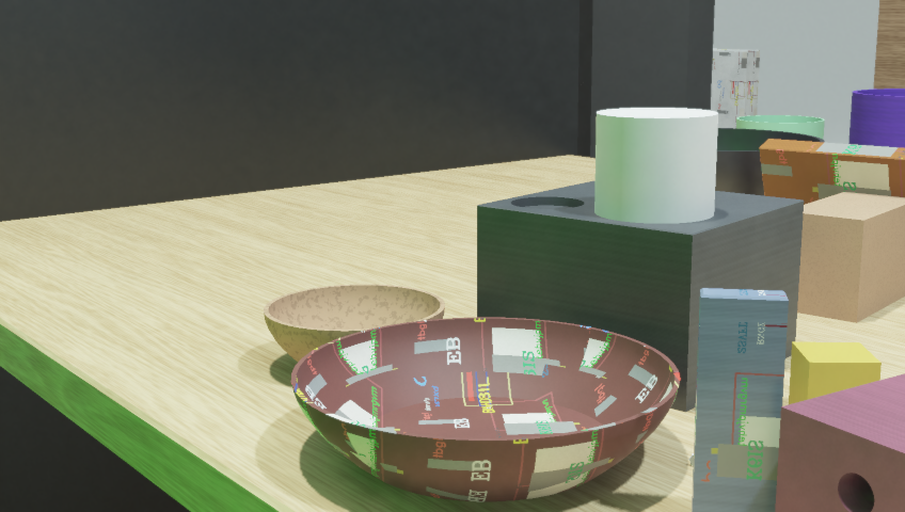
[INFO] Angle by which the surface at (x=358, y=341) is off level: 75°
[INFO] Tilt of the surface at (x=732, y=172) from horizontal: 84°
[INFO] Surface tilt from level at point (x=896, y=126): 90°
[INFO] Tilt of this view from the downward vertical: 78°
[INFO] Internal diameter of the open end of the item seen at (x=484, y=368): 14.1cm
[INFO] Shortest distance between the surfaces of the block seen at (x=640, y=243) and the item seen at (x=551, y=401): 1.1cm
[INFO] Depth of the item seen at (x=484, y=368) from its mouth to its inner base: 2.9cm
